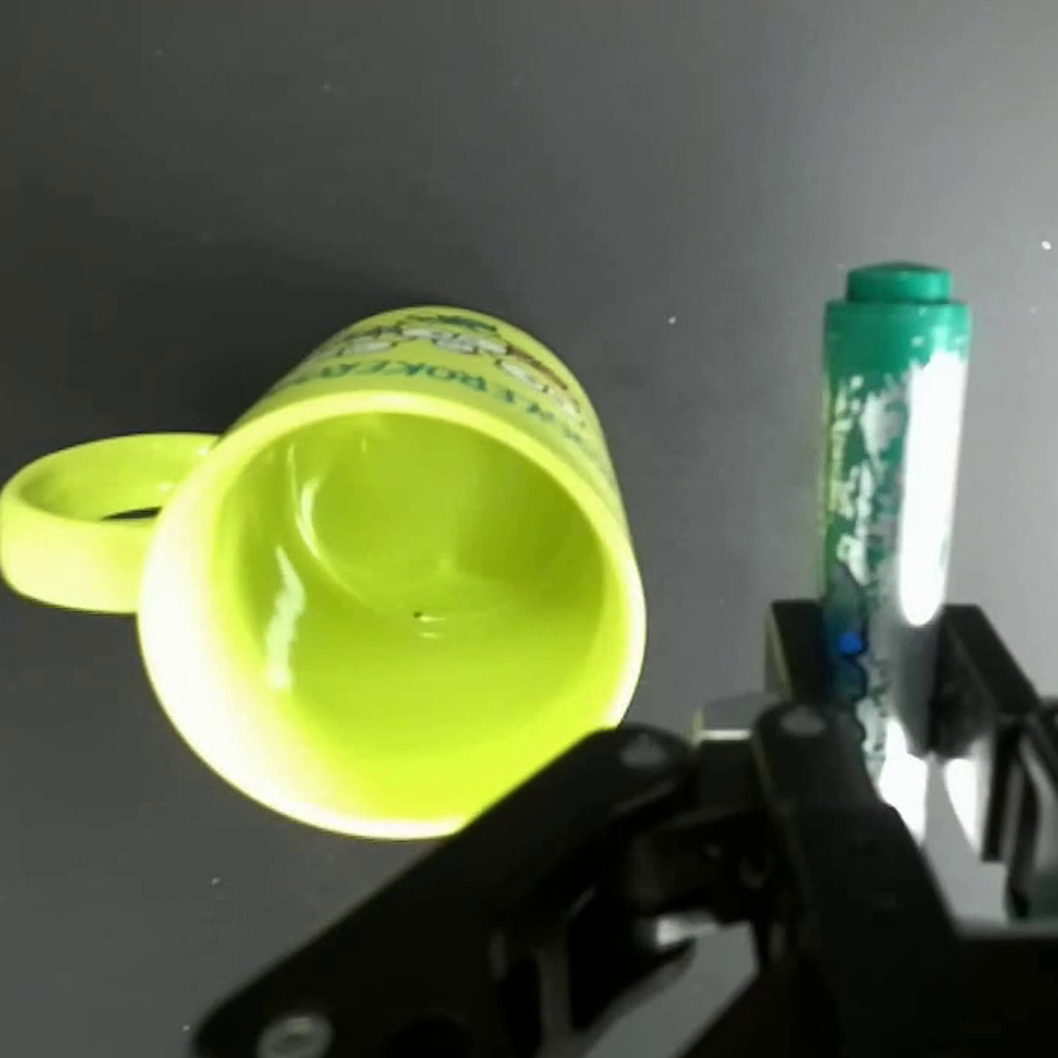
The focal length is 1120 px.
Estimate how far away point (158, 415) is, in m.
0.269
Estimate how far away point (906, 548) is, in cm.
15.3
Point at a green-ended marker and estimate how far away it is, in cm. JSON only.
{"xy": [896, 324], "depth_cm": 14.3}
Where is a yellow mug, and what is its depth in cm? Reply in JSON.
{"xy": [376, 579], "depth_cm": 27.7}
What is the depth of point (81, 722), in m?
0.296
